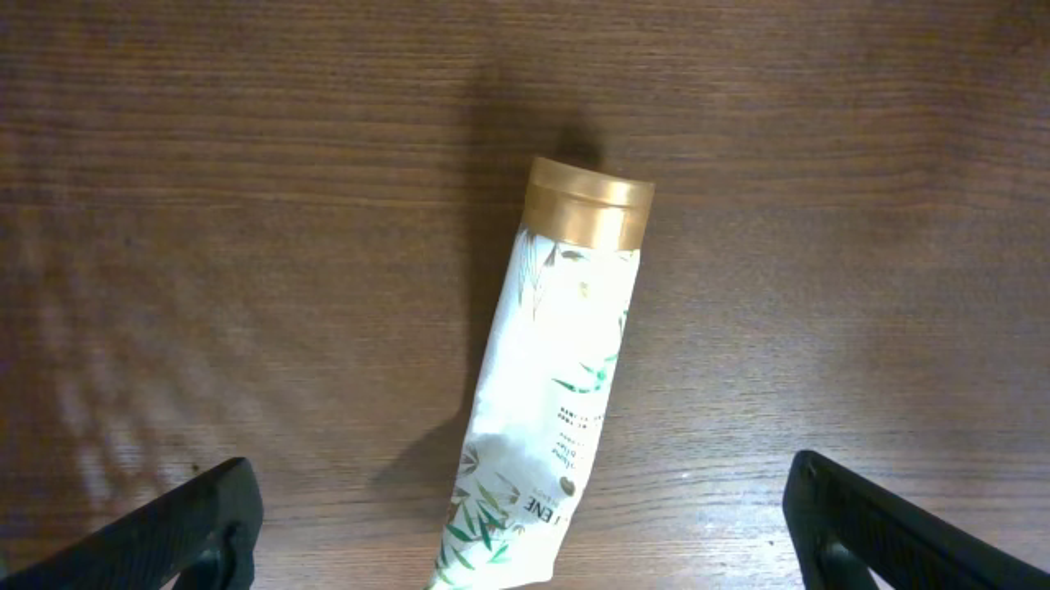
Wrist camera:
The gold cap at [588, 205] doesn't move. Which direction in the frame, up or down, does the tube have to travel to reach it? Answer: up
Assess: is the gold cap at [588, 205] too wide for a finger spread of 1 cm? (yes/no) Answer: Yes
